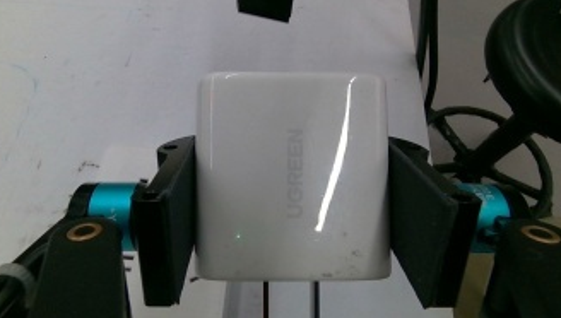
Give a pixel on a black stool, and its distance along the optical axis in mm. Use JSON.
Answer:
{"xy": [560, 65], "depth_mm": 564}

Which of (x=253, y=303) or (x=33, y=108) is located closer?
(x=253, y=303)

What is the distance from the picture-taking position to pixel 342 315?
0.716 feet

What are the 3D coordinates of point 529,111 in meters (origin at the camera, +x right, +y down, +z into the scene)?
(0.366, -0.069, 0.572)

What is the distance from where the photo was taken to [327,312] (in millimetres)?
219

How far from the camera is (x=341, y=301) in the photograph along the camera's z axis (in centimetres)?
22.2

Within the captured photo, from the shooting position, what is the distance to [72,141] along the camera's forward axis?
25.7 centimetres

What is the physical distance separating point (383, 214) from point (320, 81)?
0.114 ft

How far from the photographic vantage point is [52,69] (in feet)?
0.934

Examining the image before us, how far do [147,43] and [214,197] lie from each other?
0.854 ft

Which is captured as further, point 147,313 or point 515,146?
point 515,146

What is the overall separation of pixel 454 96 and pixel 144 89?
1.064 meters

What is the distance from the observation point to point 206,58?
11.83 inches

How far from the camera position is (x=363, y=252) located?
89 millimetres

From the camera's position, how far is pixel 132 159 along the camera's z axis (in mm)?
222

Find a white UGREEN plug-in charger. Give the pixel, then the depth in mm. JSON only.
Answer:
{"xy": [291, 187], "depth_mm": 85}

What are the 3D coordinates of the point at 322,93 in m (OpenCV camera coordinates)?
(0.009, -0.015, 0.084)

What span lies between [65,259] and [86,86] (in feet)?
0.856

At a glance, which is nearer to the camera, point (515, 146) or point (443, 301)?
point (443, 301)
